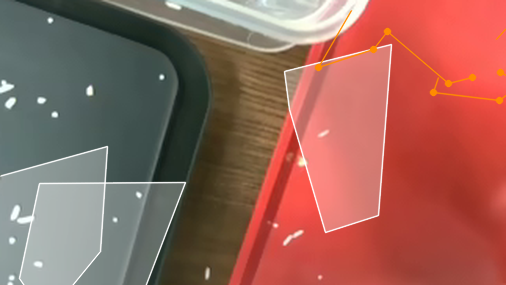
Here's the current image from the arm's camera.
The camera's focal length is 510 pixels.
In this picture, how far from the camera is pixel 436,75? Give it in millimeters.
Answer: 256
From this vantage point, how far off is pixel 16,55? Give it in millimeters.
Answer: 223
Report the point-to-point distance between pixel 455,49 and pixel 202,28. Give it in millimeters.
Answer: 127
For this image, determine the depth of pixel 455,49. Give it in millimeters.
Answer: 255
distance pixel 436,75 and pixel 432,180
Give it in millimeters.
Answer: 57
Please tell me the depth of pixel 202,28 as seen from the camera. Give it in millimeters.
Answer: 231
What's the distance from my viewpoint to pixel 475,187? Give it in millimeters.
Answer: 274
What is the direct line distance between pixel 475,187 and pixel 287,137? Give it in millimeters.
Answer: 117
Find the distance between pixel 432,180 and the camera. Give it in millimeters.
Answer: 268
